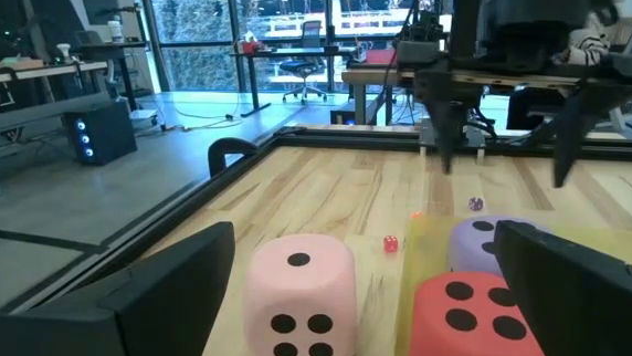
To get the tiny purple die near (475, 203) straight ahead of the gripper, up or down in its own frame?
For pointing at the tiny purple die near (475, 203), the required vertical shift in gripper coordinates is down.
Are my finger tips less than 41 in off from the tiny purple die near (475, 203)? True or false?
True
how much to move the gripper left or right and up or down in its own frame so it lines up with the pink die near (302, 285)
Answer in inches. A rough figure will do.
To center the pink die near (302, 285) on the tool axis, the gripper moves 1 in left and 4 in down.
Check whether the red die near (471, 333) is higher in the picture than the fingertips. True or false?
False.
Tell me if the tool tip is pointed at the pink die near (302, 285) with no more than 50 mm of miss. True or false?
False
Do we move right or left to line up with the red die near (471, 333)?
The red die near (471, 333) is positioned to the gripper's right.
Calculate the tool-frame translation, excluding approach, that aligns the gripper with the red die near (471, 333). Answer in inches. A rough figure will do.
The in-plane displacement from the gripper axis to the red die near (471, 333) amounts to 3 in right and 4 in down.
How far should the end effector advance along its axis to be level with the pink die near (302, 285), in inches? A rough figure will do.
The approach-axis offset between the TCP and the pink die near (302, 285) is 4 in.
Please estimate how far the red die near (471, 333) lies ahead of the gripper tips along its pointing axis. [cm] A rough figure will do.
The remaining forward travel before the fingers are even with the red die near (471, 333) is 6 cm.
